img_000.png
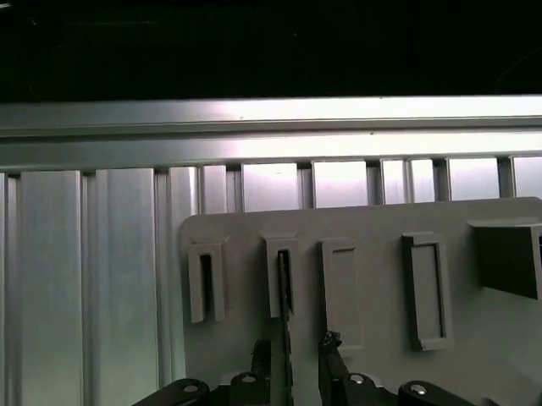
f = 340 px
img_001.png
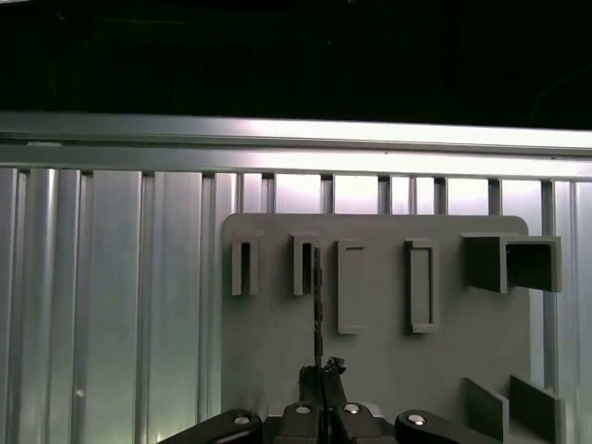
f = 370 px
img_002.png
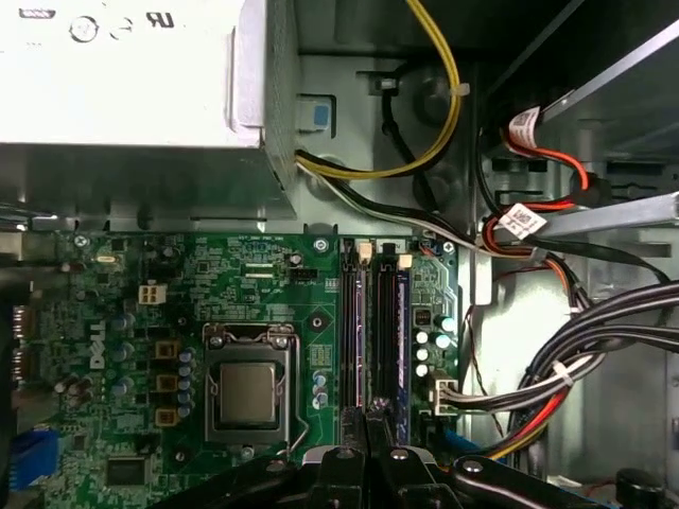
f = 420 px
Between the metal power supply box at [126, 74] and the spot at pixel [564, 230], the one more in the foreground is the metal power supply box at [126, 74].
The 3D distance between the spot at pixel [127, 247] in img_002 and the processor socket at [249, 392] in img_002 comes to 10.5cm.
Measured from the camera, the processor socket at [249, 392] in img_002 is 22.8cm away.
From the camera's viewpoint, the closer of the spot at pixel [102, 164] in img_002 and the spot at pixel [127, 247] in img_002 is the spot at pixel [102, 164] in img_002.
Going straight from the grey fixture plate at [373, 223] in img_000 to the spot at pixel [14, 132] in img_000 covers 19.9cm.
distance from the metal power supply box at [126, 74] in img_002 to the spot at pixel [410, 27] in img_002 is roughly 16.9cm
